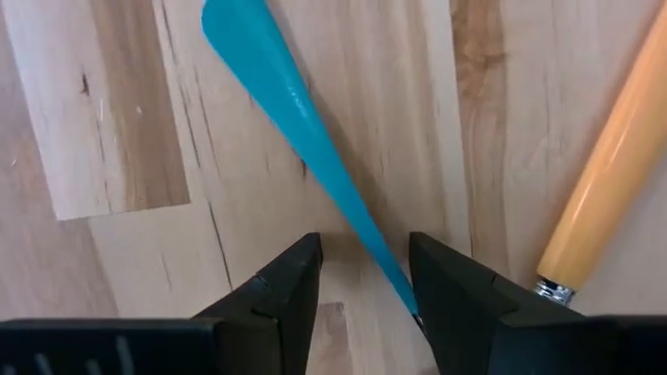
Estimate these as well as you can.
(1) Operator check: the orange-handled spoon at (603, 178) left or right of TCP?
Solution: right
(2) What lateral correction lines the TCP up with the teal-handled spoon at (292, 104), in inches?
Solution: 0.9 inches to the left
